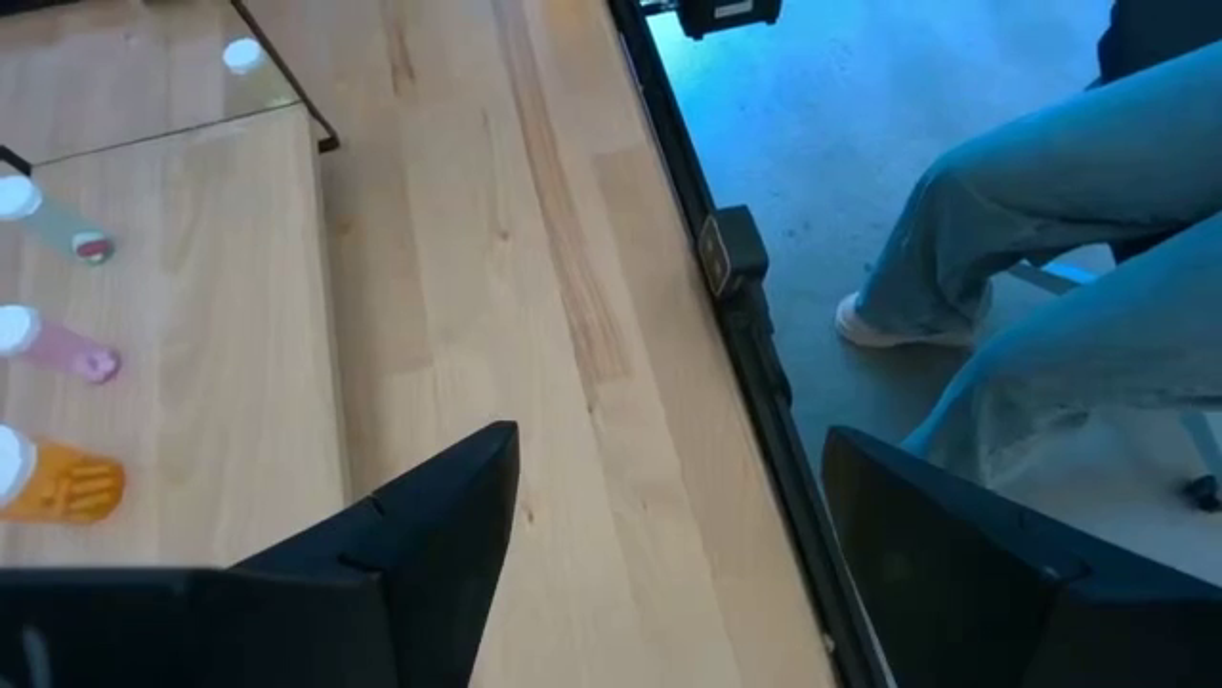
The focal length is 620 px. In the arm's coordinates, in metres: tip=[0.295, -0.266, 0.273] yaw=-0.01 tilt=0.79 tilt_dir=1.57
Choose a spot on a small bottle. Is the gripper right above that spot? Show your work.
Small bottle: at (62, 484)
Spot straight below the gripper: (642, 584)
Error right in the picture ≈ -0.296 m
Error up in the picture ≈ 0.043 m
Picture right, in the arm's axes = (cos(yaw), sin(yaw)) = (cos(-0.01), sin(-0.01)) = (1.000, -0.010)
Picture up, in the arm's axes = (-sin(yaw), cos(yaw)) = (0.010, 1.000)
Move = error right · picture right + error up · picture up = -0.296 · (1.000, -0.010) + 0.043 · (0.010, 1.000) = (-0.296, 0.046) m
Goal = tip + move = (0.295, -0.266) + (-0.296, 0.046) = (-0.001, -0.220) m
Length of the move = √((-0.296)² + 0.046²) = 0.300 m
Lined up (within 0.02 m)? 0.300 ≥ 0.02, so no
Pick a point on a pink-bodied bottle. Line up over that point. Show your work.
Pink-bodied bottle: at (41, 343)
Spot straight below the gripper: (642, 584)
Error right in the picture ≈ -0.321 m
Error up in the picture ≈ 0.115 m
Picture right, in the arm's axes = (cos(yaw), sin(yaw)) = (cos(-0.01), sin(-0.01)) = (1.000, -0.010)
Picture up, in the arm's axes = (-sin(yaw), cos(yaw)) = (0.010, 1.000)
Move = error right · picture right + error up · picture up = -0.321 · (1.000, -0.010) + 0.115 · (0.010, 1.000) = (-0.320, 0.118) m
Goal = tip + move = (0.295, -0.266) + (-0.320, 0.118) = (-0.025, -0.148) m
Length of the move = √((-0.320)² + 0.118²) = 0.341 m
Lined up before moving (within 0.02 m)? 0.341 ≥ 0.02, so no
